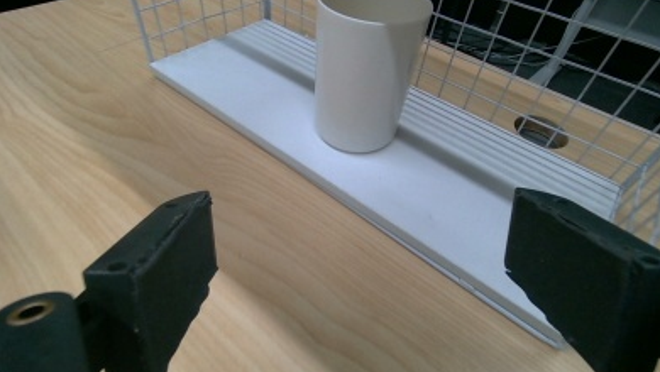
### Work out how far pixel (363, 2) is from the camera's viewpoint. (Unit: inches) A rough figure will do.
Roughly 10 in

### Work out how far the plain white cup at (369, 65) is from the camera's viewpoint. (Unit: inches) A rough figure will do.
Roughly 9 in

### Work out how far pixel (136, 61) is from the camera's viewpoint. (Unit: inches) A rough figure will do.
Roughly 15 in

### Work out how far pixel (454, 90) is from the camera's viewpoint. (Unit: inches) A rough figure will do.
Roughly 15 in

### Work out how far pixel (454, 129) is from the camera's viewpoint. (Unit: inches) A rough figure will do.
Roughly 12 in

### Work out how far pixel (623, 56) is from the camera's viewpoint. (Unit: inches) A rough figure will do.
Roughly 67 in

